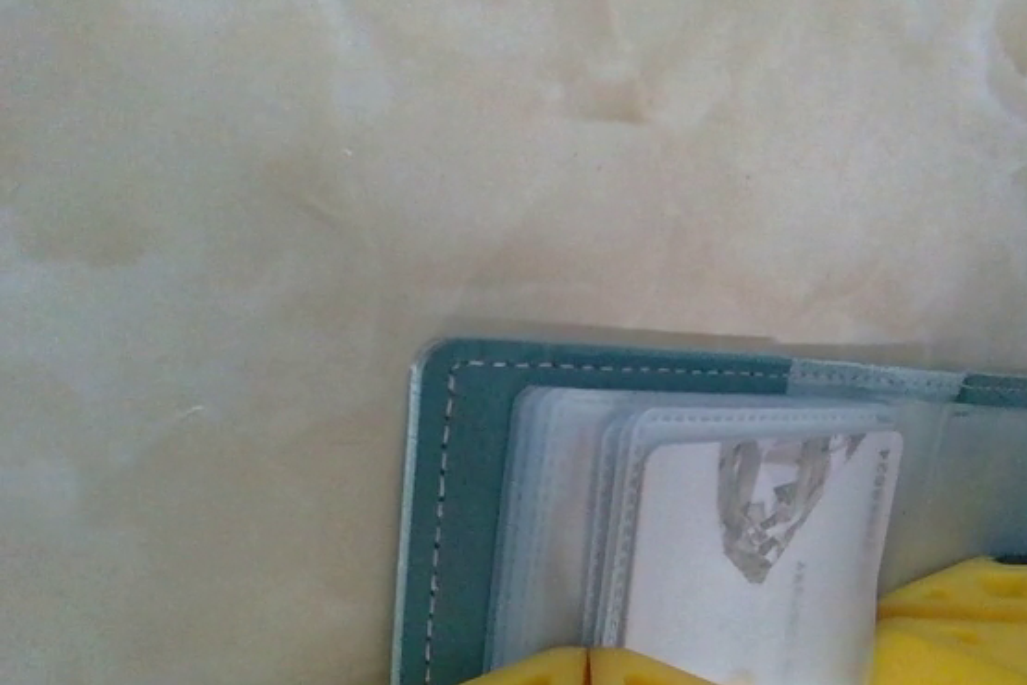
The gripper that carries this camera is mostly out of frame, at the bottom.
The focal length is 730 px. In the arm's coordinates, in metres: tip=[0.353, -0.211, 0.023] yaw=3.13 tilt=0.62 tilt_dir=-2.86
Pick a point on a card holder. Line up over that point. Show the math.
Card holder: at (452, 523)
Going straight down, the gripper lands at: (542, 642)
Error right in the picture ≈ -0.014 m
Error up in the picture ≈ 0.023 m
Picture right, in the arm's axes = (cos(yaw), sin(yaw)) = (cos(3.13), sin(3.13)) = (-1.000, 0.012)
Picture up, in the arm's axes = (-sin(yaw), cos(yaw)) = (-0.012, -1.000)
Move = error right * picture right + error up * picture up = -0.014 * (-1.000, 0.012) + 0.023 * (-0.012, -1.000) = (0.014, -0.023) m
New position = tip + move = (0.353, -0.211) + (0.014, -0.023) = (0.367, -0.234) m
Distance to move = sqrt(0.014^2 + (-0.023)^2) = 0.027 m
Lined up before moving (within 0.02 m)? 0.027 >= 0.02, so no
